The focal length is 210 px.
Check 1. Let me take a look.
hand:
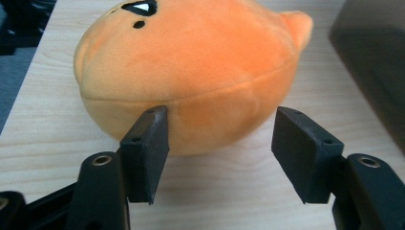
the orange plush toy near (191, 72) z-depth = 0.113 m
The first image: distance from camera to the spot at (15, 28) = 1.069 m
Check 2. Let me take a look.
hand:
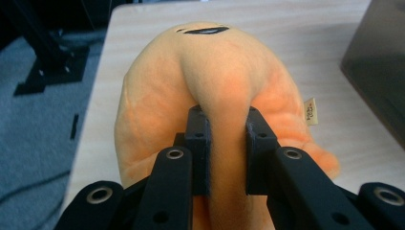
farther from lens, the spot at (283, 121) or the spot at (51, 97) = The spot at (51, 97)
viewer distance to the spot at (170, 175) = 0.063 m
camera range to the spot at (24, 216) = 0.758 m
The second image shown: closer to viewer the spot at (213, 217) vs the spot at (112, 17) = The spot at (213, 217)
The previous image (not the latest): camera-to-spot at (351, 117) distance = 0.197 m
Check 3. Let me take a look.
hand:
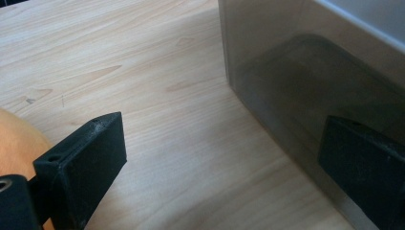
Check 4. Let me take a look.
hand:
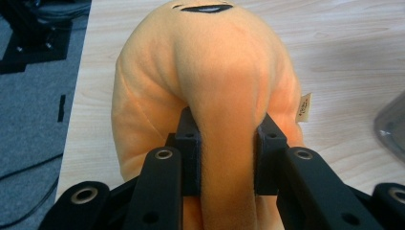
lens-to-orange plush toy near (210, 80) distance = 0.082 m
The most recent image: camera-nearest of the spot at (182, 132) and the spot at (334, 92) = The spot at (182, 132)
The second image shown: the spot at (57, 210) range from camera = 0.767 m
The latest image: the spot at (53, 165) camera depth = 0.805 m
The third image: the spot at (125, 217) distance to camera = 0.144 m
